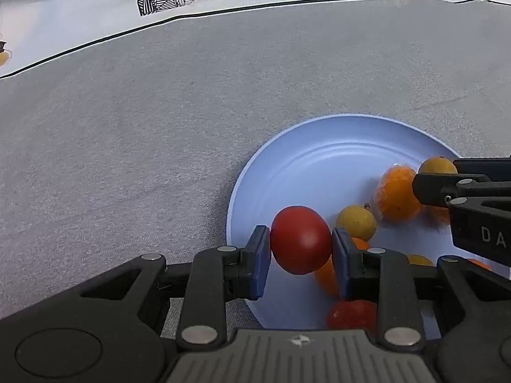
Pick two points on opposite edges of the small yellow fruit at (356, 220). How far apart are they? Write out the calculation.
Actual span: about 2.7 cm
Opposite edges: (341, 210), (374, 233)
Apparent span = sqrt((374 - 341)^2 + (233 - 210)^2) = 40 px
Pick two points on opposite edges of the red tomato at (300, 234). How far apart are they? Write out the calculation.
Actual span: about 3.1 cm
Opposite edges: (300, 206), (300, 274)
Apparent span = 274 - 206 = 68 px
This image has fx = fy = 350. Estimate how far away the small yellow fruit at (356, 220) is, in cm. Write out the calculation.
Depth = focal length * actual span / apparent span = 350 * 2.7 / 40 = 23.6 cm
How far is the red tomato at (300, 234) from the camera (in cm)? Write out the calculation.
Depth = focal length * actual span / apparent span = 350 * 3.1 / 68 = 16.0 cm
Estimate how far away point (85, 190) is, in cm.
21.8
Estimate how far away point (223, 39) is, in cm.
34.9
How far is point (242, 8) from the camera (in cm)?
39.2
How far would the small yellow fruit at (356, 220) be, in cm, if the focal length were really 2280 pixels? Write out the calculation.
Depth = focal length * actual span / apparent span = 2280 * 2.7 / 40 = 153.9 cm
